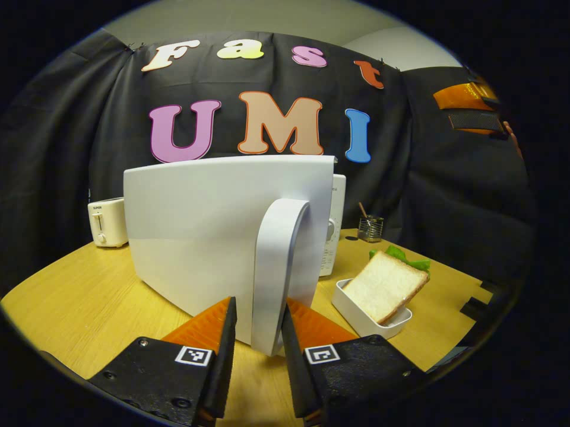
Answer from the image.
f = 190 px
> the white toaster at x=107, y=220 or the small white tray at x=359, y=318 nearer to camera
small white tray
